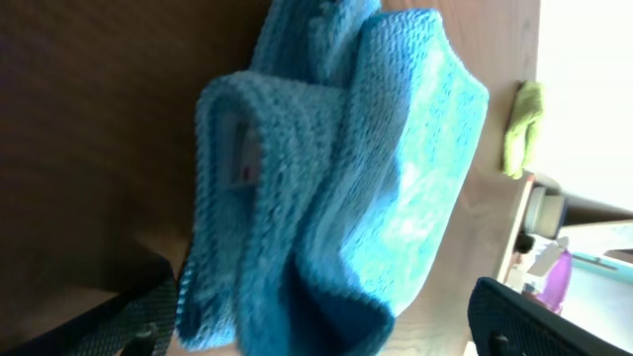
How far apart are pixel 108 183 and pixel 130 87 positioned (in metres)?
0.024

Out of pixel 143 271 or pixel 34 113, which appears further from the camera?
pixel 143 271

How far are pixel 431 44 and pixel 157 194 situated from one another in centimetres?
9.7

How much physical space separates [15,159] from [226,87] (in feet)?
0.146

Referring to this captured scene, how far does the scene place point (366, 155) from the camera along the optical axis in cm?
9.3

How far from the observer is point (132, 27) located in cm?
7.5

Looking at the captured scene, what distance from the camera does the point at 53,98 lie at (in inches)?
2.62

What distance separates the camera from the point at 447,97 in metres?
0.131

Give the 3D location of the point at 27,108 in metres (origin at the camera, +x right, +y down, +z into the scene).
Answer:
(-0.058, -0.014, 0.064)

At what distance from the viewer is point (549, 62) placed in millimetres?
608

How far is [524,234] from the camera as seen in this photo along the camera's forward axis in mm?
1163

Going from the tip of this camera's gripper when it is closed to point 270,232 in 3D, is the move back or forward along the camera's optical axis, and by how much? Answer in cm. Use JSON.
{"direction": "back", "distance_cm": 2.1}

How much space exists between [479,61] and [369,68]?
0.258 m

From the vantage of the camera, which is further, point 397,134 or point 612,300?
point 612,300

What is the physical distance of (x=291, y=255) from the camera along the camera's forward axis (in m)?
0.082

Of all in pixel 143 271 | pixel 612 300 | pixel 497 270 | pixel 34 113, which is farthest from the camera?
pixel 612 300

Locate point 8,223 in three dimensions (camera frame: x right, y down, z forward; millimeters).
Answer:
(-64, 9, 66)

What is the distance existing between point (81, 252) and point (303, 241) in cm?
5.4

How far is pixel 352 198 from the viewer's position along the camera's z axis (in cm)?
9.3

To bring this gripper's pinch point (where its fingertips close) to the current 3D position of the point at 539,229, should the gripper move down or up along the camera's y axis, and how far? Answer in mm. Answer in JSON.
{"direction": "down", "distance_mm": 149}

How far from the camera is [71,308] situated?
3.10 inches

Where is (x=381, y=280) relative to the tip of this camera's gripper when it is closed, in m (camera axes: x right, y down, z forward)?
(0.026, 0.007, 0.032)

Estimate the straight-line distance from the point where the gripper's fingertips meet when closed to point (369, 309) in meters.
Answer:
0.018

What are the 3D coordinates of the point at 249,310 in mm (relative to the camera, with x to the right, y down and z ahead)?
(-16, 31, 74)

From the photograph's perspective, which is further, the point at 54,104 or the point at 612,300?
the point at 612,300

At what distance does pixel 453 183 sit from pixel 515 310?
0.093m

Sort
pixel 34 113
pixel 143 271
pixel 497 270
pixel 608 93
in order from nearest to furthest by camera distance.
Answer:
pixel 34 113, pixel 143 271, pixel 608 93, pixel 497 270
